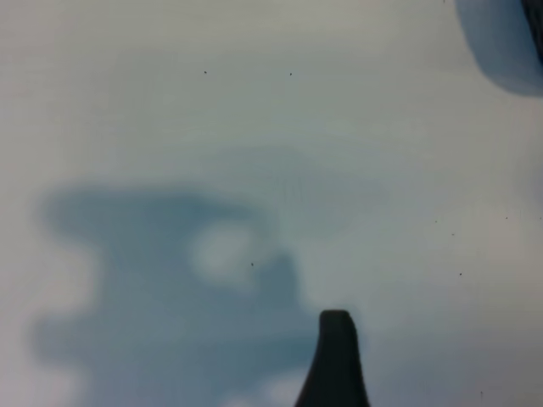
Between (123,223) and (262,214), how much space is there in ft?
0.280

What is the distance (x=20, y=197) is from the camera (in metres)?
0.271

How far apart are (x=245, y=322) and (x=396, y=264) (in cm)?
9.6

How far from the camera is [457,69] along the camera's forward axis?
12.33 inches

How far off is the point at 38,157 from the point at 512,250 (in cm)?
30.2

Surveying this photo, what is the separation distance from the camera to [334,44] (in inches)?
12.45

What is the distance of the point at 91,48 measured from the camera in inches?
12.11

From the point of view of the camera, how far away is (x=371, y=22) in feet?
1.062

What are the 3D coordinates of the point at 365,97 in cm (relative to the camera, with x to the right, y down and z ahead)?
(6.1, -6.6, 30.3)

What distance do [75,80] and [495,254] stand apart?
29.5cm

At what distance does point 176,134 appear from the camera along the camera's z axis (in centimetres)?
28.9

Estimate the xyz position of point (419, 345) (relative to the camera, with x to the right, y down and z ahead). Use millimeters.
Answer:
(81, 87, 251)

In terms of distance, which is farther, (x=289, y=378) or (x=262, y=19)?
(x=262, y=19)

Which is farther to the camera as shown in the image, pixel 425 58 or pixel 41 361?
pixel 425 58

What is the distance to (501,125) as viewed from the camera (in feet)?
0.984

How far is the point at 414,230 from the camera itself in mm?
273

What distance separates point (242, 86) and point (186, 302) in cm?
14.8

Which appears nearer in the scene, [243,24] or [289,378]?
[289,378]

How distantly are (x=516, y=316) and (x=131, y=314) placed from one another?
0.223 m

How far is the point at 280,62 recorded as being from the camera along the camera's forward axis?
0.310 meters

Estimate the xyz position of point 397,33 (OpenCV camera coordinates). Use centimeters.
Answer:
(8.8, -11.6, 32.1)
